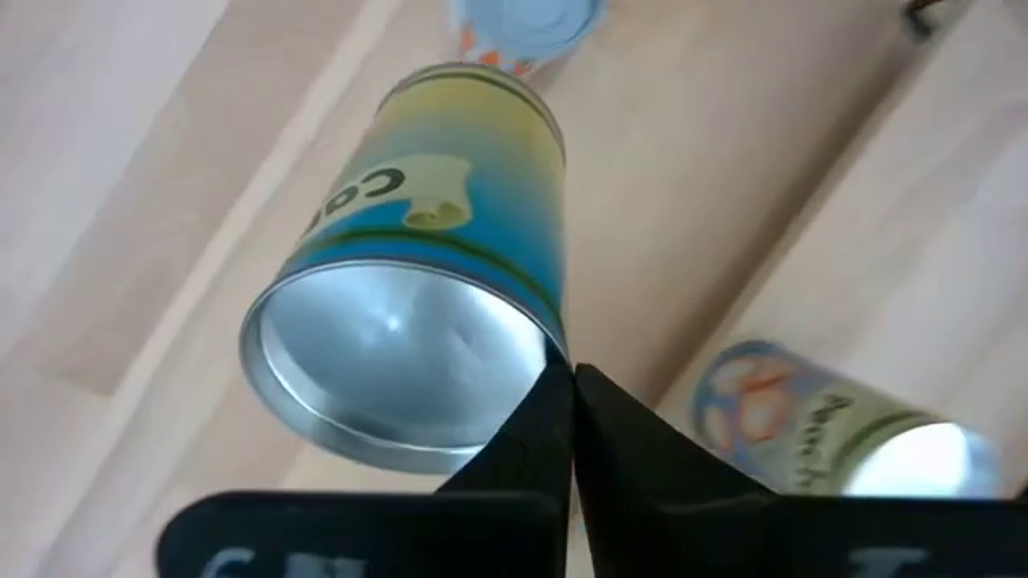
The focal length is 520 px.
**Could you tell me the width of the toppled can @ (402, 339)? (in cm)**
5.9 centimeters

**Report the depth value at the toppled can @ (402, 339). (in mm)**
119 millimeters

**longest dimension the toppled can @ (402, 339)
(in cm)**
10.7 centimeters

